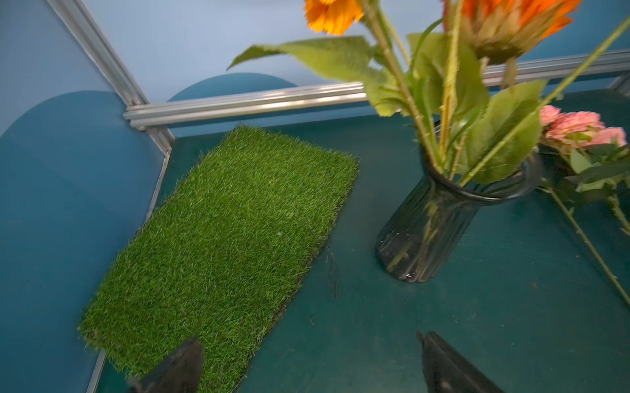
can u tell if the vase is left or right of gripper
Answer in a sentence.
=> I'm going with right.
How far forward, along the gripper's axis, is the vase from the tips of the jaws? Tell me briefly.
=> 6.4 in more.
